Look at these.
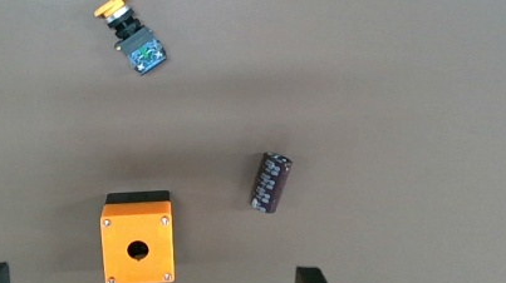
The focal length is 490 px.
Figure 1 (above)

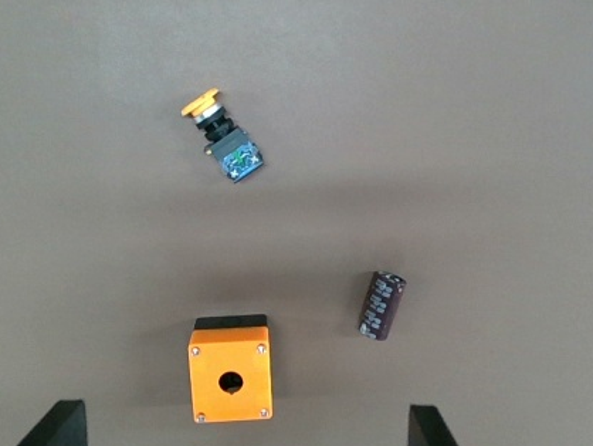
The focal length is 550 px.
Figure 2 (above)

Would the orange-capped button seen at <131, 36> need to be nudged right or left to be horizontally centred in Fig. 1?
right
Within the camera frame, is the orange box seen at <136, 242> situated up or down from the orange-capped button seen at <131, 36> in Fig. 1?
down
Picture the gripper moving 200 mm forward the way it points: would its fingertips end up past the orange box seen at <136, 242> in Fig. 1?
no
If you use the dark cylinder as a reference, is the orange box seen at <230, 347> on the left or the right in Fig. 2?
left
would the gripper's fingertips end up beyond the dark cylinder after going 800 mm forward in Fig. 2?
yes
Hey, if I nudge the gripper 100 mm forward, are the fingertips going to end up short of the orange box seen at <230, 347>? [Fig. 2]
yes
